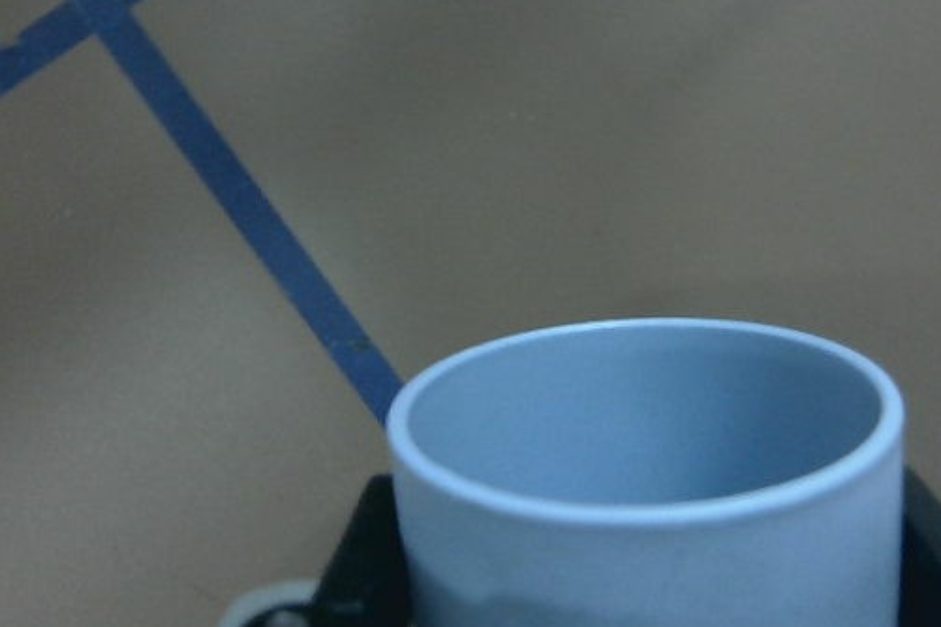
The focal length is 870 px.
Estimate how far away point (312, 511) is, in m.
0.206
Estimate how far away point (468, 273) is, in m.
0.209
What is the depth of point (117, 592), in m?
0.204
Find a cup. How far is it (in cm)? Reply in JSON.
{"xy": [626, 477], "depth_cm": 16.9}
